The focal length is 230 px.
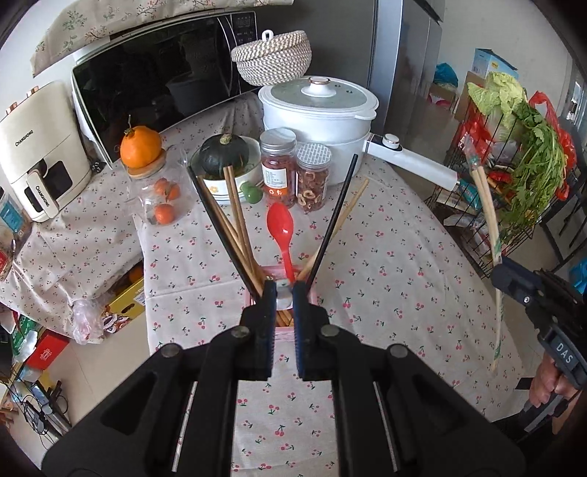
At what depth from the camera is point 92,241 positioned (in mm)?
418

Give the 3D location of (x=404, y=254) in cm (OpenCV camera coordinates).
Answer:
(21.6, 4.2, 36.3)

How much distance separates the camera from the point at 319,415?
0.722 feet

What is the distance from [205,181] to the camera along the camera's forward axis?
0.38m

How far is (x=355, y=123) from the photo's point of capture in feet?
1.10

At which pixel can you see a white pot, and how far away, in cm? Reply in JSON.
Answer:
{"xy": [319, 106], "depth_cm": 33.2}

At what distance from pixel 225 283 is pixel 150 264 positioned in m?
0.15

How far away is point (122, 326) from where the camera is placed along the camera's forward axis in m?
0.56

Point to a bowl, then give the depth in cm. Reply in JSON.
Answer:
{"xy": [219, 188], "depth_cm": 38.8}

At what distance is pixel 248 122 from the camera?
0.63 meters

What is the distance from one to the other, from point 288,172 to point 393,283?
0.823ft

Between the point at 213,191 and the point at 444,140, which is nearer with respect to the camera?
the point at 213,191

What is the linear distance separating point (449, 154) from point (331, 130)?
0.33m

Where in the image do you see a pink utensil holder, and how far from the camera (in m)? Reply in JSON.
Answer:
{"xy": [272, 272], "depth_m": 0.251}

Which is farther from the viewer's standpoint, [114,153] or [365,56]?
[365,56]

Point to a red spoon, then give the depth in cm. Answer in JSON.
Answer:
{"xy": [281, 224], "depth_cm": 23.1}

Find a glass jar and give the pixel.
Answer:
(278, 171)

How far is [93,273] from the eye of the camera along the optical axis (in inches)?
16.96

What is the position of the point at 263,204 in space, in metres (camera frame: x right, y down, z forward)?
(-0.038, -0.052, 0.439)

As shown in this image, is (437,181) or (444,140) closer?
(437,181)

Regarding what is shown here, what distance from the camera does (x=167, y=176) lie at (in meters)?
0.38

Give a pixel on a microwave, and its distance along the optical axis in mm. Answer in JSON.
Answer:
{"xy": [154, 84], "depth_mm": 339}

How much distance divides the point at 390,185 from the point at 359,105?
203mm
